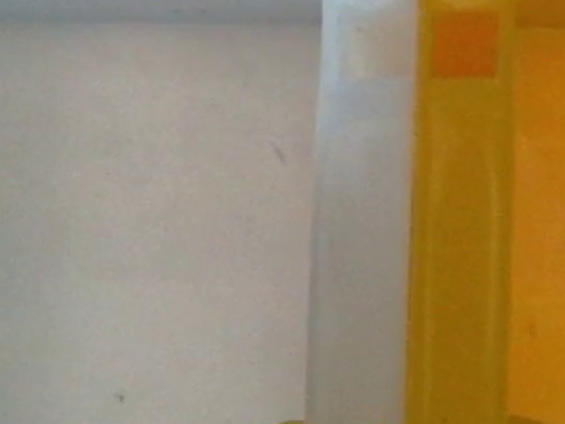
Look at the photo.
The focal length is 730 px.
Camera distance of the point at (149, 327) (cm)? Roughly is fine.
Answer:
16
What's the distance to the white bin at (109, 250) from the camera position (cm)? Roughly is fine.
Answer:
16
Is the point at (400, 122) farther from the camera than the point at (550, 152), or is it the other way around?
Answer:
point at (550, 152)
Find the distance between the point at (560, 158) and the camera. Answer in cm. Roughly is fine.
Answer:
14
